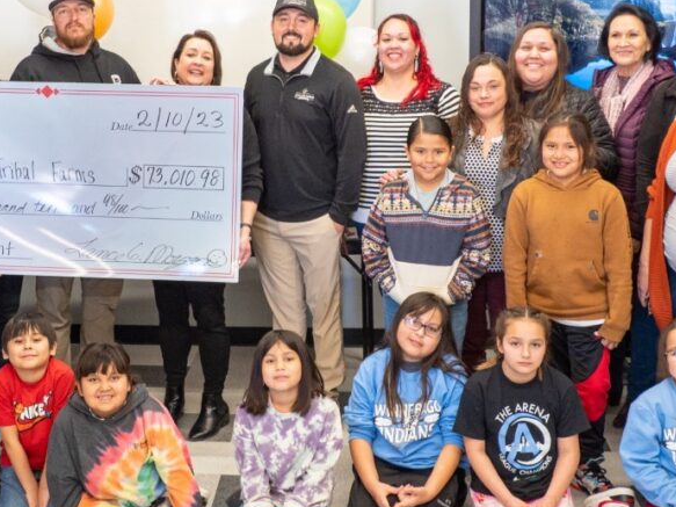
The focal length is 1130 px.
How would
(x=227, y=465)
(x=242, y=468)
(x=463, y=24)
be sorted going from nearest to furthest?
(x=242, y=468) → (x=227, y=465) → (x=463, y=24)

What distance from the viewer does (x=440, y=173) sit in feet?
11.8

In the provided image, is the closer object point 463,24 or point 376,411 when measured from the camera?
point 376,411

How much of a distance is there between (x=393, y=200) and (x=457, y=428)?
785 millimetres

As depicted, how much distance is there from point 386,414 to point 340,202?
83 centimetres

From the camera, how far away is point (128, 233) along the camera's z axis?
370 cm

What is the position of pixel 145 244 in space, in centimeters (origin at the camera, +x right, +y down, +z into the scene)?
(-64, -3, 370)

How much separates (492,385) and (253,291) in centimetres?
211

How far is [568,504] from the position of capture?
322 centimetres

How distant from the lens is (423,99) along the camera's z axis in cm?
386

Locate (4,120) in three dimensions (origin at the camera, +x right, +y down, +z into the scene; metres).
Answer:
(-1.11, -0.44, 3.67)

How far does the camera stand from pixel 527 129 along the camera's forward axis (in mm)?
3649

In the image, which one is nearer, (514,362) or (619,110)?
(514,362)

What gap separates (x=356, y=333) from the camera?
17.1 feet

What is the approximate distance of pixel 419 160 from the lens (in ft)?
11.7

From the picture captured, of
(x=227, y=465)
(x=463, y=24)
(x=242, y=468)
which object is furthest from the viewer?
(x=463, y=24)

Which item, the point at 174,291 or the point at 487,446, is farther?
the point at 174,291

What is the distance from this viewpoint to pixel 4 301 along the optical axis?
414cm

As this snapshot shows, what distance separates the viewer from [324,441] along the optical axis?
316 centimetres

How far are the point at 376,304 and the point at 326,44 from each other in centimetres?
143

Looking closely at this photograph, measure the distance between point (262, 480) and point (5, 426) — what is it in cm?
78

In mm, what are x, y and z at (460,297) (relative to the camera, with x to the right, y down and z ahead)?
(382, 137, 3612)

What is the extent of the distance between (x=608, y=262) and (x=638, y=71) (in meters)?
0.80
